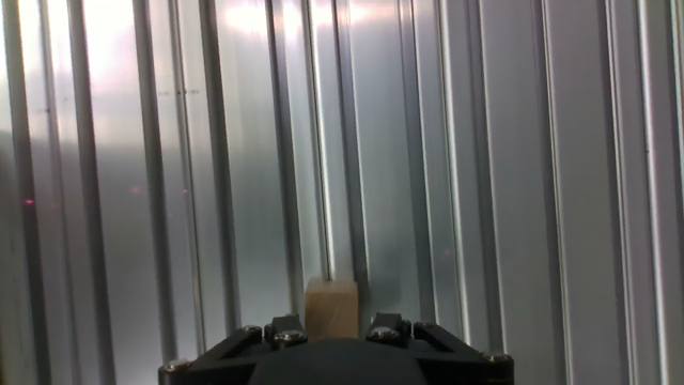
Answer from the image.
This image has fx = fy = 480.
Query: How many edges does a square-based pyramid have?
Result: A square-based pyramid has eight edges.
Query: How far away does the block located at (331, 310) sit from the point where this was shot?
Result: In this image, the depth of the block located at (331, 310) is roughly 269 mm.
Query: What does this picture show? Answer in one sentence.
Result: It shows a dark gripper with a light brown block between its fingers, in front of a shiny, ridged metal surface.
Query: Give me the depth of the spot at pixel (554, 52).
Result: From where the picture was taken, the spot at pixel (554, 52) is about 291 mm away.
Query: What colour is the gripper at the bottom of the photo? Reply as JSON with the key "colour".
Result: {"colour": "black"}
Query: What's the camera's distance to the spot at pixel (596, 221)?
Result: The spot at pixel (596, 221) appears at a camera distance of 294 mm.
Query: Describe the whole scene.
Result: A ridged, silvery metal surface fills most of the view, with bright reflections near the top. At the bottom, a dark gripper reaches in from the edge, and a light brown block is visible between its fingers.
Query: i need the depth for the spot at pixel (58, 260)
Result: The spot at pixel (58, 260) is at a depth of 298 mm.
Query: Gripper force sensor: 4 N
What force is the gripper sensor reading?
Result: 4 N
